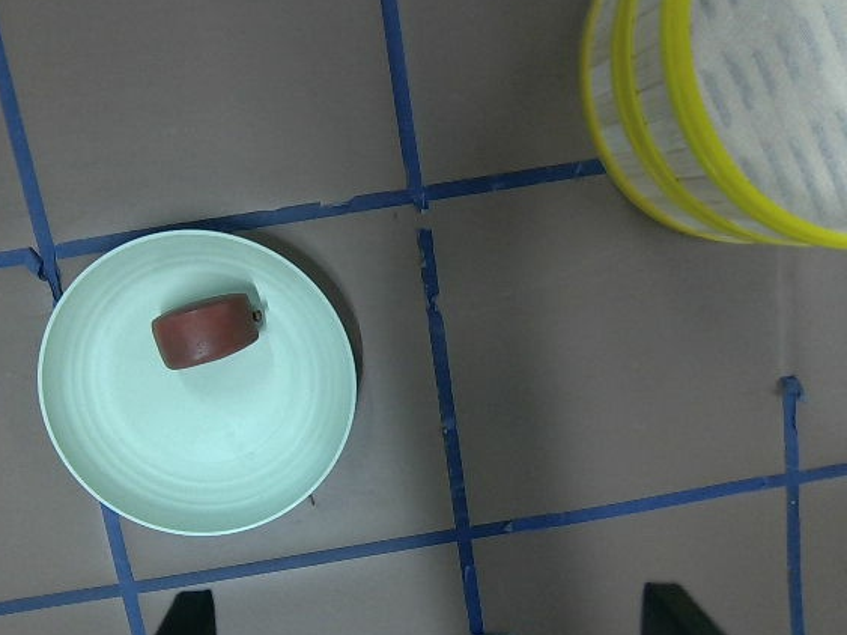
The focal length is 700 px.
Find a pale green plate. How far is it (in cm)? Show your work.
Location: (212, 447)
Endpoints: (38, 382), (355, 382)
Apparent span = 355 - 38 = 317 px
True span ≈ 20.0 cm
Distance from the camera = focal length × true span / apparent span = 700 × 20.0 / 317 = 44.2 cm
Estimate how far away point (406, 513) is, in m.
0.495
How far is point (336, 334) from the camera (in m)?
0.452
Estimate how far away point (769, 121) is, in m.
0.359
